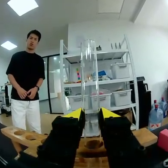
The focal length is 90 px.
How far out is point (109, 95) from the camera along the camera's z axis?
1182mm

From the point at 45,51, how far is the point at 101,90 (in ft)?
10.084

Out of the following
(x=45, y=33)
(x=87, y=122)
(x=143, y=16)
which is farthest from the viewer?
(x=45, y=33)

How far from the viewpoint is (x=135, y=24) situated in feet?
5.458

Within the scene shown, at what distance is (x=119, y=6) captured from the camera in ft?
4.202

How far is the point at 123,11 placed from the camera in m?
1.422

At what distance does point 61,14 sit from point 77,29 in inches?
22.39

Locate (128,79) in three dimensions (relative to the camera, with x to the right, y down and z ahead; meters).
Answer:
(0.664, -0.057, 1.255)

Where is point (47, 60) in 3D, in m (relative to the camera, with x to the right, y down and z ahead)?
(-1.460, -0.891, 3.349)

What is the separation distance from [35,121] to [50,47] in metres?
2.995

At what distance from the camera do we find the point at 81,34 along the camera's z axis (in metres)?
1.886

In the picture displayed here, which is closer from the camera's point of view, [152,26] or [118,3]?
[118,3]

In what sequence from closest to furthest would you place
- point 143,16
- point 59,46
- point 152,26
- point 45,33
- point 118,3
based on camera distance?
point 118,3 → point 143,16 → point 152,26 → point 45,33 → point 59,46

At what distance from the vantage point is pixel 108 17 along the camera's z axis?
1698mm

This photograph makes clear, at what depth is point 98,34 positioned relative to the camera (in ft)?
5.982

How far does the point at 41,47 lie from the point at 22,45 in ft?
2.802

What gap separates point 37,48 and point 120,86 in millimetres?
3284

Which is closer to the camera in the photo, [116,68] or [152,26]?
[116,68]

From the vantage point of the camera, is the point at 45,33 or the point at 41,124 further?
the point at 45,33

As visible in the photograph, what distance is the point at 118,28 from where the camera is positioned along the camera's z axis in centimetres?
174.7

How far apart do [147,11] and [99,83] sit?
2053 millimetres

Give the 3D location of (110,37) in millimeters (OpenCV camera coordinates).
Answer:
(572, -1049, 1780)

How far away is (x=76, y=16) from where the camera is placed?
67.43 inches
